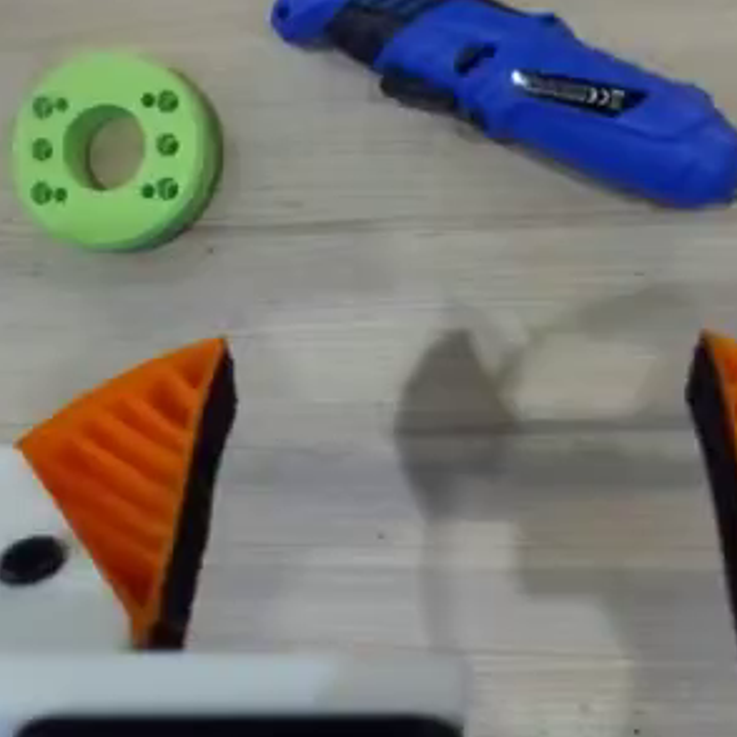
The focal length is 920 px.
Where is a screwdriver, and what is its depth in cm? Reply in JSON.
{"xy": [475, 61], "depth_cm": 36.6}
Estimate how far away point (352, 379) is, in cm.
40.5
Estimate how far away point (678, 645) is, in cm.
38.5
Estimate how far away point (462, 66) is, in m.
0.367
